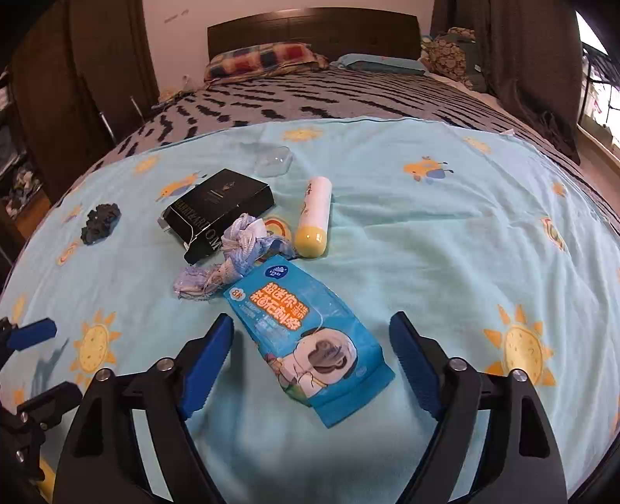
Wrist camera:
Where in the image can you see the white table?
no white table visible
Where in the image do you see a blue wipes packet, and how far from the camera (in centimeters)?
[306, 342], 10 cm
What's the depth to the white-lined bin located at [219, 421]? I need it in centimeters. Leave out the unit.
not in frame
